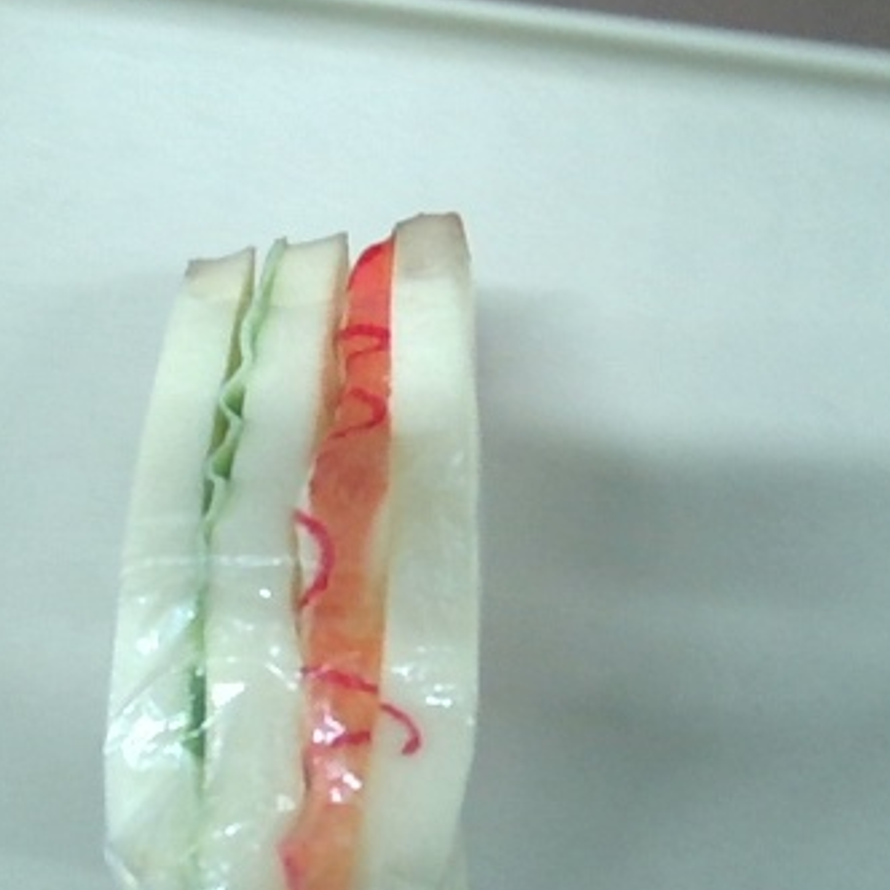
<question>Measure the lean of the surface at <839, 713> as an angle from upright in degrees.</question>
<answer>90</answer>
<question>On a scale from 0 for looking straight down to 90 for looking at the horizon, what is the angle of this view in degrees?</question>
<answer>9</answer>
